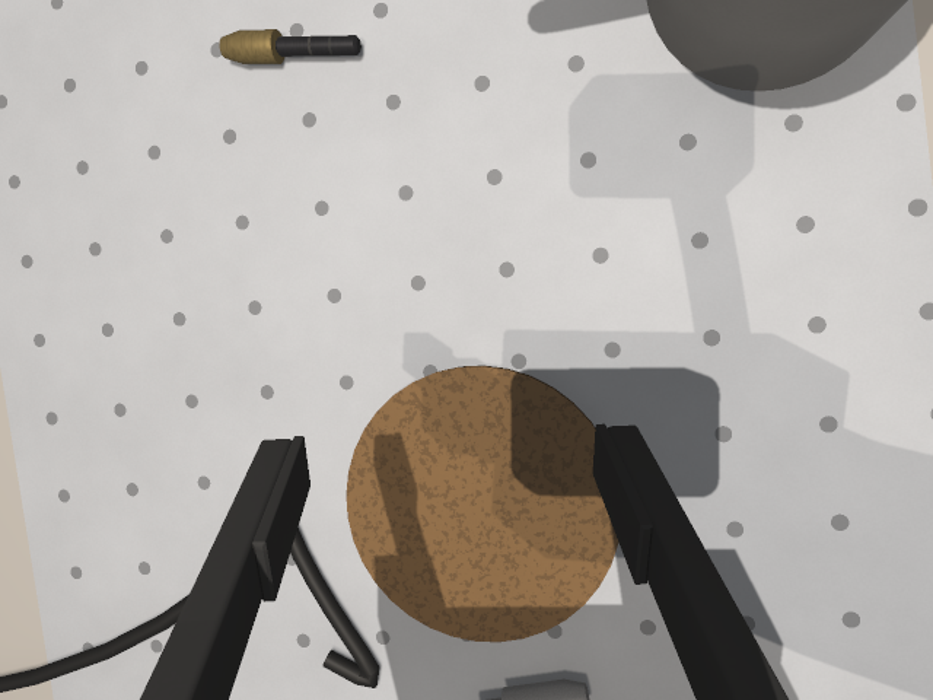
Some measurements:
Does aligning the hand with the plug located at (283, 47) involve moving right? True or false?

false

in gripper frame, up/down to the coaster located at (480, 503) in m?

down 0.062 m

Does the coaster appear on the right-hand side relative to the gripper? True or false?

true

